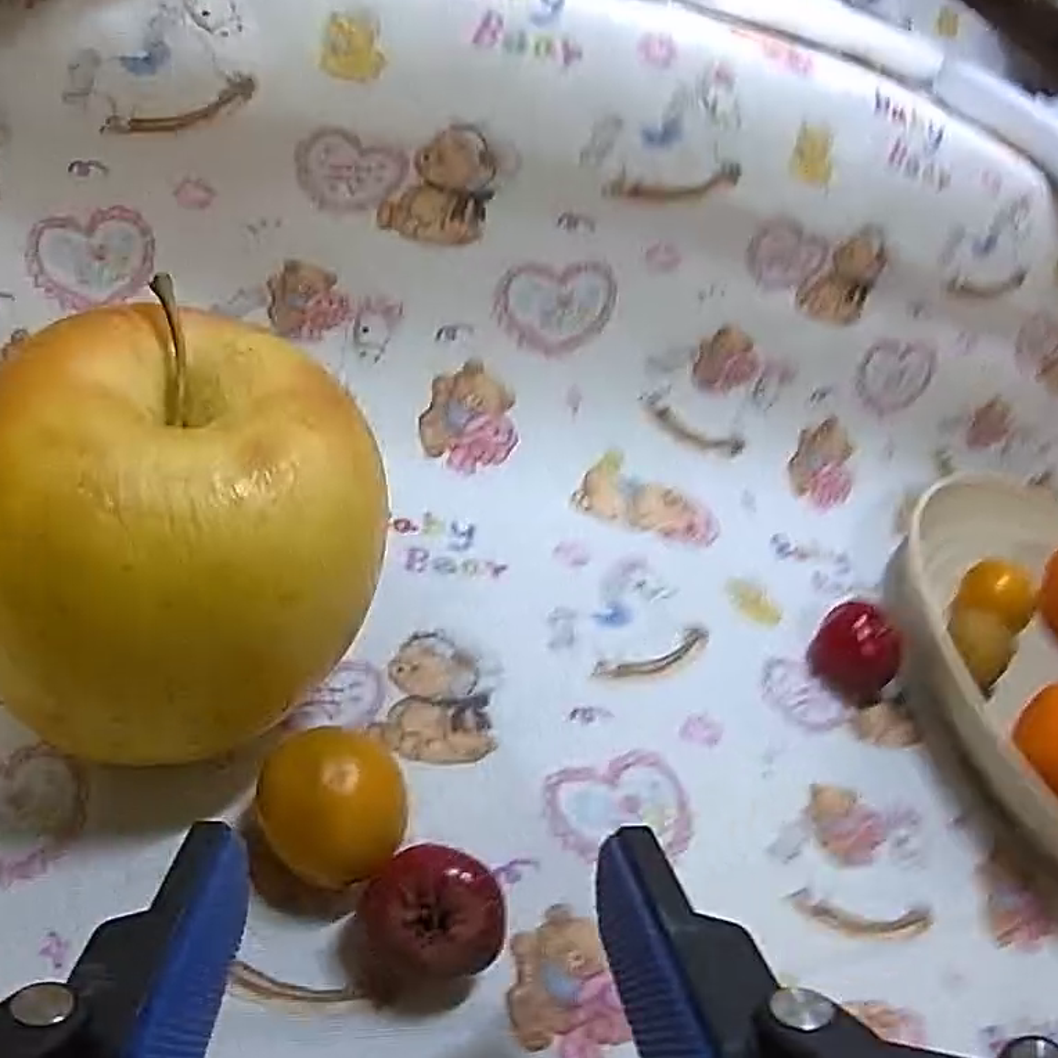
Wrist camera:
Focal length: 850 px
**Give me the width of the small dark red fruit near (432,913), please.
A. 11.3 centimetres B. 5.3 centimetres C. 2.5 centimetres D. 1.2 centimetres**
C

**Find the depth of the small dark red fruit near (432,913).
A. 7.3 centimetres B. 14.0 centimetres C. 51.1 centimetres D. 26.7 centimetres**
B

